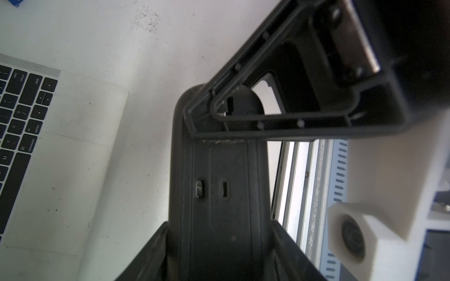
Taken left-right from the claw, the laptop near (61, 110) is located 22 cm to the left.
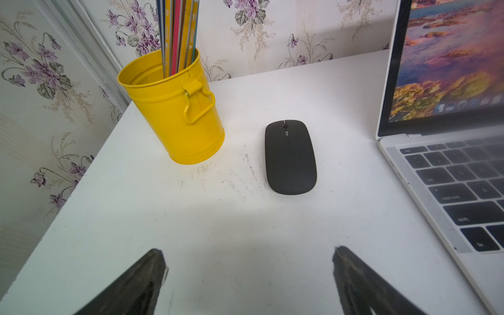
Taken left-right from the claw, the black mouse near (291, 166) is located 5 cm to the right.
